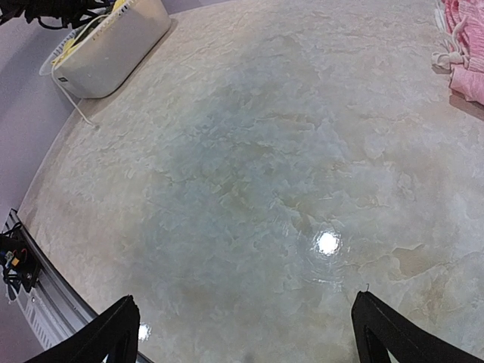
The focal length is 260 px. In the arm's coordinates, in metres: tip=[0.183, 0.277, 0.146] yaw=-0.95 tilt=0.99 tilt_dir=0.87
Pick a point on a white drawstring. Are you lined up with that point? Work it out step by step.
White drawstring: at (442, 60)
Spot straight below the gripper: (301, 311)
Gap right in the image: about 0.237 m
Gap up in the image: about 0.251 m
Image right, in the arm's axes = (cos(yaw), sin(yaw)) = (cos(-0.95), sin(-0.95)) = (0.582, -0.813)
Image up, in the arm's axes = (-sin(yaw), cos(yaw)) = (0.813, 0.582)
Move = gap right * image right + gap up * image up = 0.237 * (0.582, -0.813) + 0.251 * (0.813, 0.582) = (0.342, -0.047) m
Goal = tip + move = (0.183, 0.277) + (0.342, -0.047) = (0.525, 0.230) m
Length of the move = sqrt(0.342^2 + (-0.047)^2) = 0.345 m
Lined up (within 0.02 m)? 0.345 >= 0.02, so no
